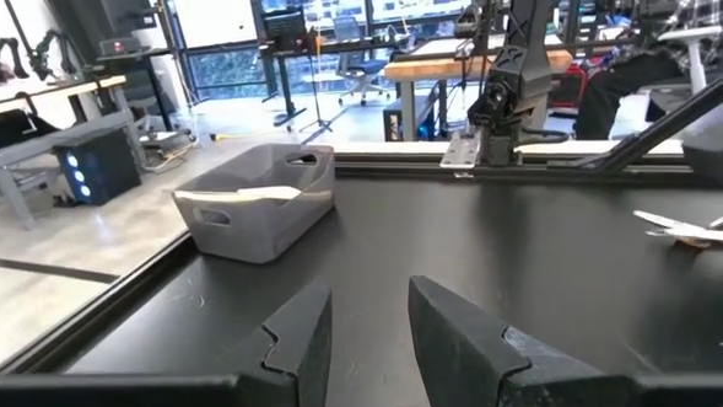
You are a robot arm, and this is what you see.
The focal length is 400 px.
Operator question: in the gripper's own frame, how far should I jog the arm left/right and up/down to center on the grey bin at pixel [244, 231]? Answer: left by 11.2cm, down by 10.5cm
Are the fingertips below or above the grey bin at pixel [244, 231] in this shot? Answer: below
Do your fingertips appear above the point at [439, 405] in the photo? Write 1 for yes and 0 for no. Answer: 1
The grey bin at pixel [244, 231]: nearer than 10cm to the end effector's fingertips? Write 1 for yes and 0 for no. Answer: 0
